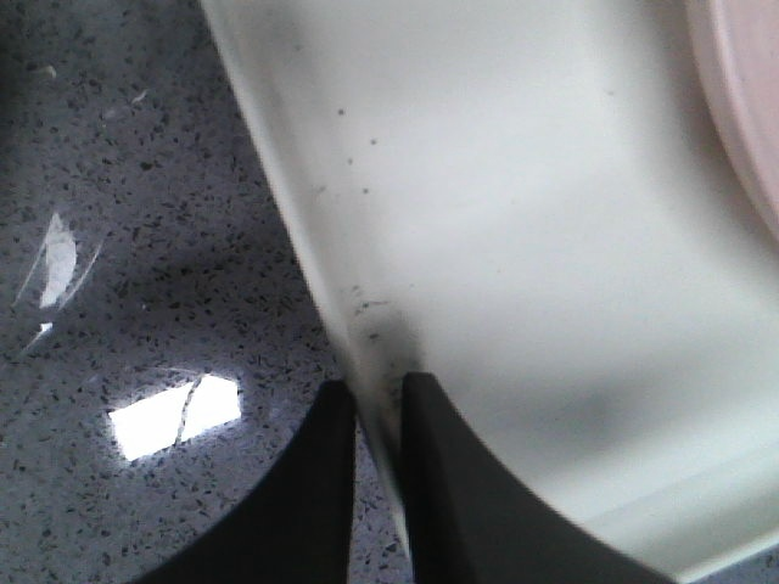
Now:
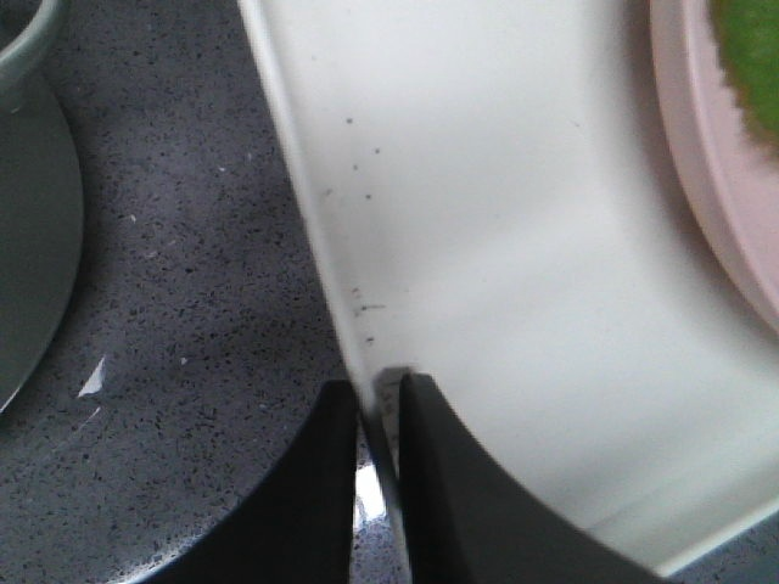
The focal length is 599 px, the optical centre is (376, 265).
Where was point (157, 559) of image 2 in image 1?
[109, 574]
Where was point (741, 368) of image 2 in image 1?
out of view
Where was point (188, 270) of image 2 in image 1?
[144, 166]
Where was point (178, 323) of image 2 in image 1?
[130, 249]
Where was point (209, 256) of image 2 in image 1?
[178, 144]
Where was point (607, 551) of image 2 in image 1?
on the gripper
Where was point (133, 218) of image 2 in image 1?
[51, 72]
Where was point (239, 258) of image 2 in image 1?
[226, 151]
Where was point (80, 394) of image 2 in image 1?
out of view
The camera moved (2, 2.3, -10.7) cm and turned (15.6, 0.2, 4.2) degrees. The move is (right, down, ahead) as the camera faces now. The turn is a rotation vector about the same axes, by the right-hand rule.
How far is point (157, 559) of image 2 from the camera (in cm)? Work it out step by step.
Match in image 1: (109, 574)
Lens distortion: small
Without the rotation = (109, 574) rotated by (-15.6, -0.2, -4.2) degrees = (83, 848)
Parallax in y = 848 - 559 = 289 px
Pixels from centre = 848 - 265 = 583 px
Depth = (focal length * move down - pixels from centre * move ahead) / parallax = (599 * 2.3 - 583 * (-10.7)) / 289 = (1377.7 - (-6238.1)) / 289 = 7615.8 / 289 = 26.4 cm
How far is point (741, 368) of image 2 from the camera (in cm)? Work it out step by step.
Match in image 1: out of view, so can't triangulate
Depth by eye ≈ 15.0 cm
